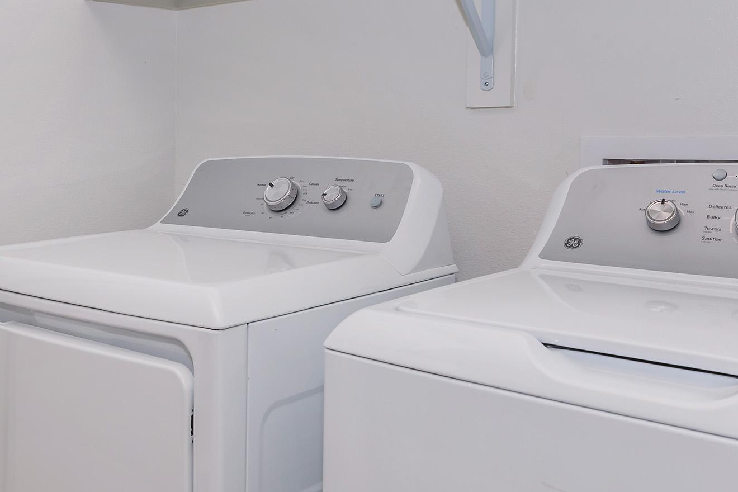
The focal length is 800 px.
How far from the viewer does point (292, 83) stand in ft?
5.76

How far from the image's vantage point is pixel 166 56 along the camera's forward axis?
1917mm

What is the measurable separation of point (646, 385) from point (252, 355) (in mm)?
445

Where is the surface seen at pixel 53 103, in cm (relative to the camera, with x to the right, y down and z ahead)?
(-67, -30, 164)

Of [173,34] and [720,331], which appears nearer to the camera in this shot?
[720,331]

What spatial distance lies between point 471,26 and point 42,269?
0.84m

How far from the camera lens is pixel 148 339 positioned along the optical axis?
3.25 ft

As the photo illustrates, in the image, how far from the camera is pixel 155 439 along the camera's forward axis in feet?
3.15

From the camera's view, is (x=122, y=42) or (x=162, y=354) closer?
(x=162, y=354)

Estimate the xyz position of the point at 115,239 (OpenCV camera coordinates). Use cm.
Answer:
(-46, -1, 141)

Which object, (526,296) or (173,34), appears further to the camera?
(173,34)

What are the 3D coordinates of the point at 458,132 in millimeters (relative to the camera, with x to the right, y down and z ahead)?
(166, -217, 1542)

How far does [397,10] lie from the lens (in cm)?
160

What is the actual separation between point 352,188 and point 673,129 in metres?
0.52

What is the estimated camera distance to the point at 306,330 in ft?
3.42

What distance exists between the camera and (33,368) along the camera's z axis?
1.08 metres

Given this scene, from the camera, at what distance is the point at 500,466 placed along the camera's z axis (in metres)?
0.76

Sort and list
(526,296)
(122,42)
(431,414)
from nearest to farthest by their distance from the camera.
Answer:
(431,414)
(526,296)
(122,42)

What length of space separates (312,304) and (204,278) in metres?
0.15

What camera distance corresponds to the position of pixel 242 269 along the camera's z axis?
1.09 metres

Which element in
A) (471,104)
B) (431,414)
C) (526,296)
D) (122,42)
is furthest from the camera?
(122,42)

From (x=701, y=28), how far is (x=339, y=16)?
27.8 inches

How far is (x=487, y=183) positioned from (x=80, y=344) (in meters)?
0.81
